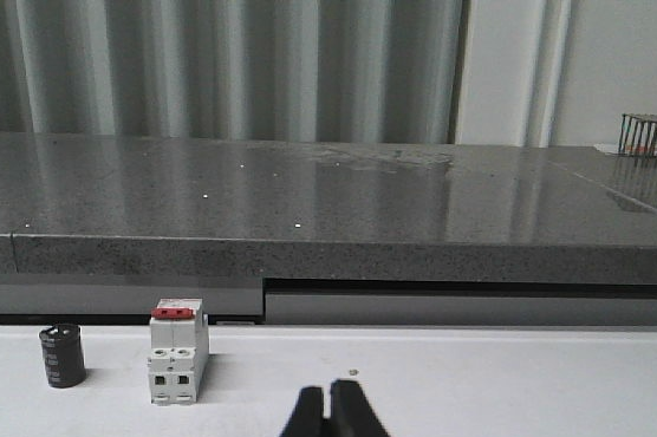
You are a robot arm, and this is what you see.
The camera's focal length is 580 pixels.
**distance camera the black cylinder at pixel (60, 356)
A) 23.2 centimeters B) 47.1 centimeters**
B)

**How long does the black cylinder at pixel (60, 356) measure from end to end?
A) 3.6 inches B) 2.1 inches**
B)

